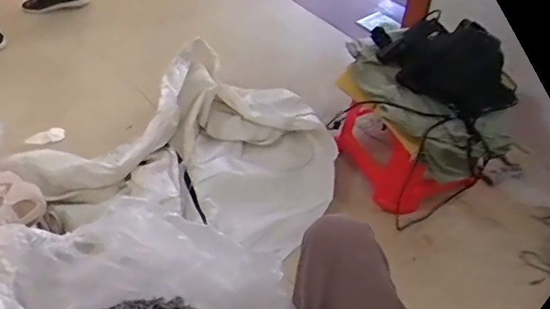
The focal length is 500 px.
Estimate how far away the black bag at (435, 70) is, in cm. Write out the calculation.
Endpoints: (396, 81), (501, 50)
Actual span ≈ 26.7 cm
Apparent span = sqrt((501 - 396)^2 + (81 - 50)^2) = 109 px
Depth = focal length * actual span / apparent span = 500 * 26.7 / 109 = 122.5 cm
